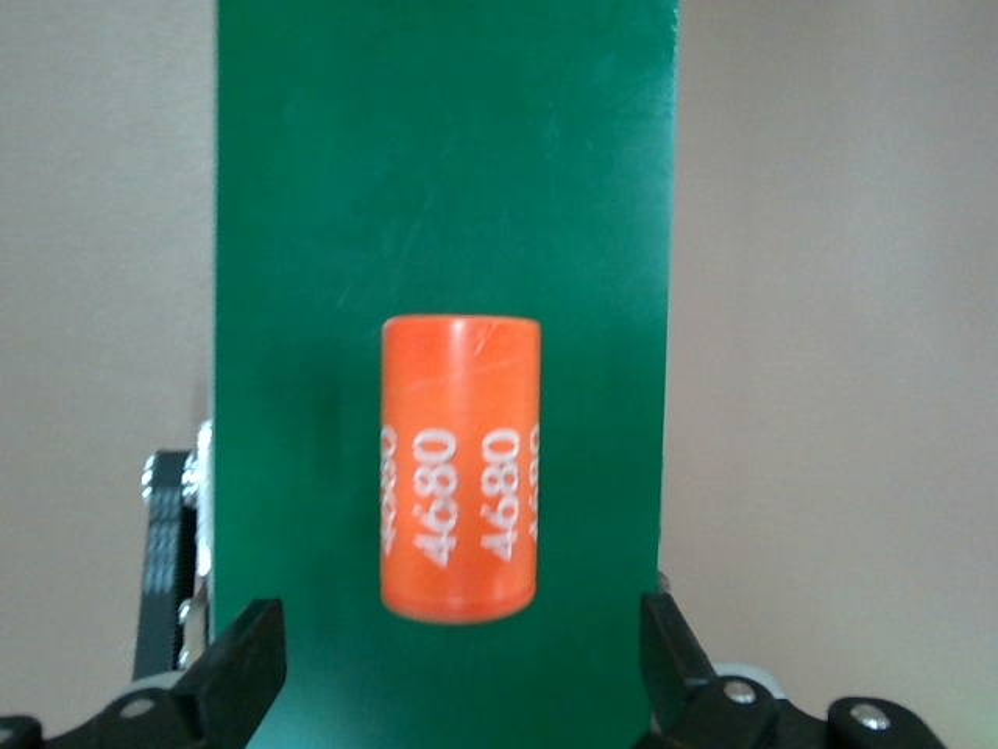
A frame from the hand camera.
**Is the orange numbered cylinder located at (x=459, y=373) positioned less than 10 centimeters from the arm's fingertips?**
yep

